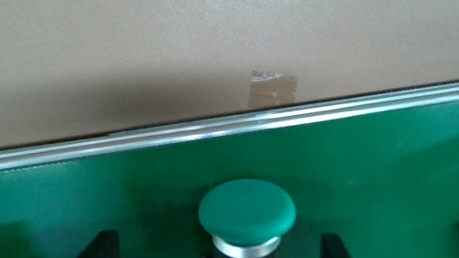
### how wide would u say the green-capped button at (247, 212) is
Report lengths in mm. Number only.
39

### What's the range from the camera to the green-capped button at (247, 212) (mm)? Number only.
146

